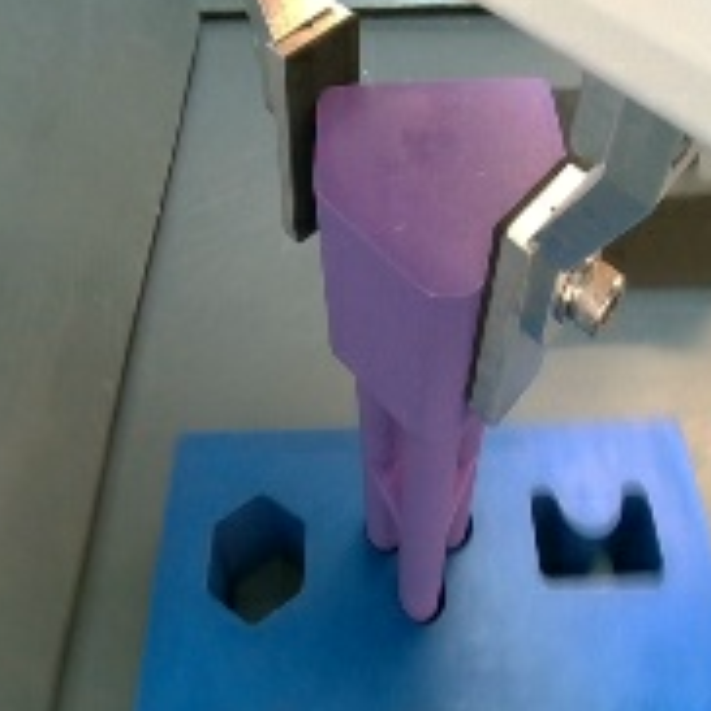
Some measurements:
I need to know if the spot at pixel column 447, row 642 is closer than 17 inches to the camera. Yep
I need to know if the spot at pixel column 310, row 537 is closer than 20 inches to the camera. Yep
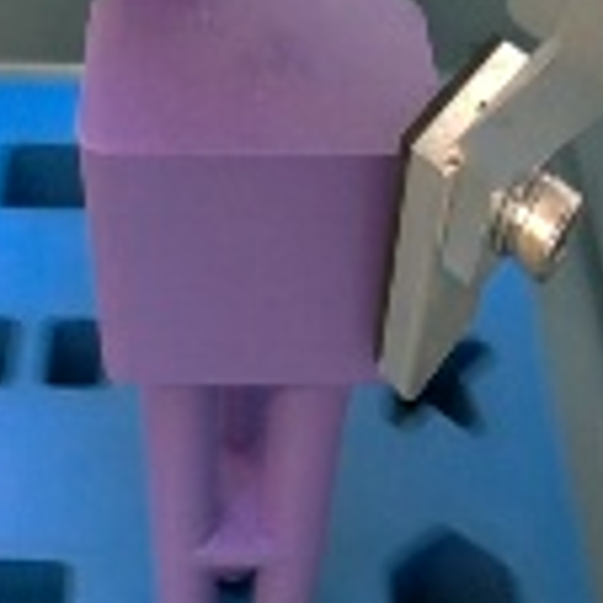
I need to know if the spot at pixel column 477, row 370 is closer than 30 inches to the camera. Yep
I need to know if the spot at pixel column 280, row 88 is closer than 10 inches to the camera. Yep
